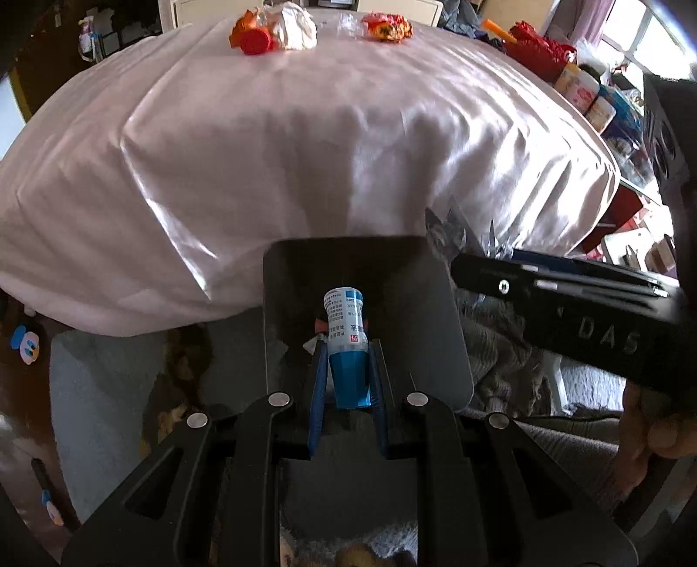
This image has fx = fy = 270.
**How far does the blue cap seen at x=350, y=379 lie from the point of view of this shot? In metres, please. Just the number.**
0.111

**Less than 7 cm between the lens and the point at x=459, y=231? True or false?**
False.

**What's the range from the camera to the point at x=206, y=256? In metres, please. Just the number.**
0.234

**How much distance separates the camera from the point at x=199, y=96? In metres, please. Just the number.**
0.130

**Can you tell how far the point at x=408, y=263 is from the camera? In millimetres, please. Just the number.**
277

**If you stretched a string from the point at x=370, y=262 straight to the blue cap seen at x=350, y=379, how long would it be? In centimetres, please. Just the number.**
17.3

